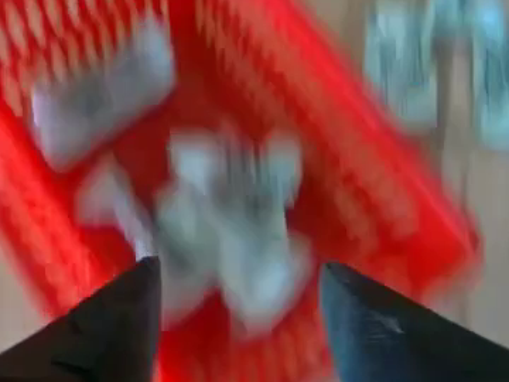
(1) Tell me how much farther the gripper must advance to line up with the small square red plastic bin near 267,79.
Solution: 8.4 centimeters
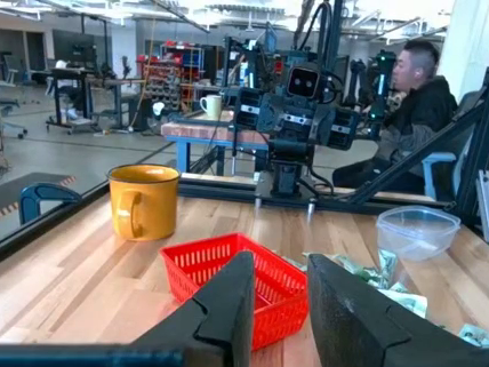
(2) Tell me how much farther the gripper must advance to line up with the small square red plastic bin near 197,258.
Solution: 30.1 centimeters
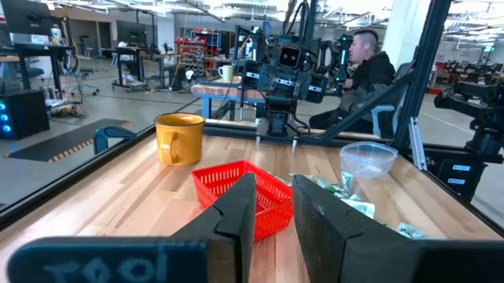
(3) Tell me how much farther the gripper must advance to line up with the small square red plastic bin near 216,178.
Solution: 30.1 centimeters
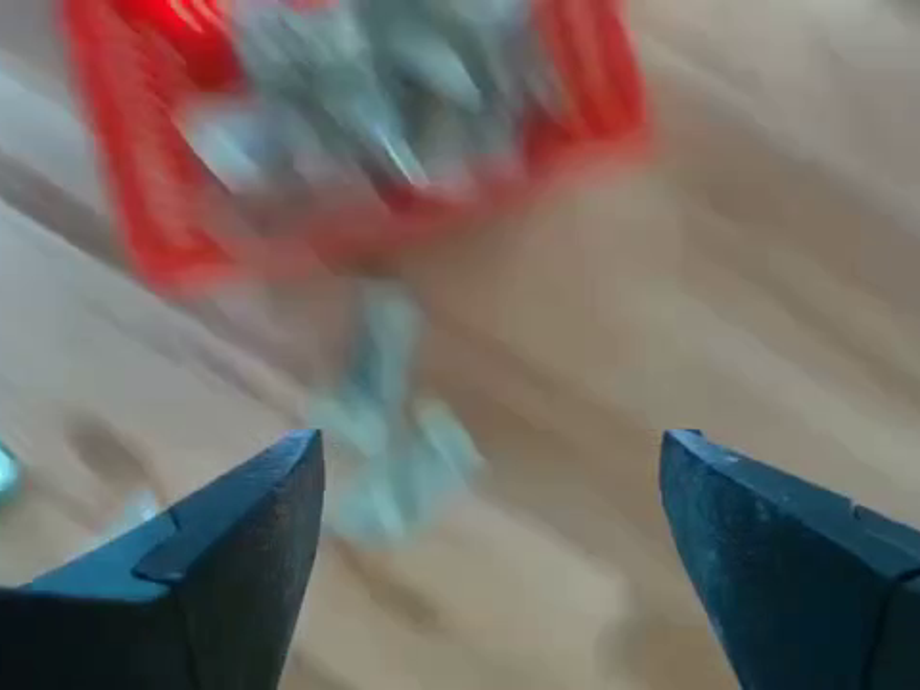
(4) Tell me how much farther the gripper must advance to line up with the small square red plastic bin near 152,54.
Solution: 12.7 centimeters
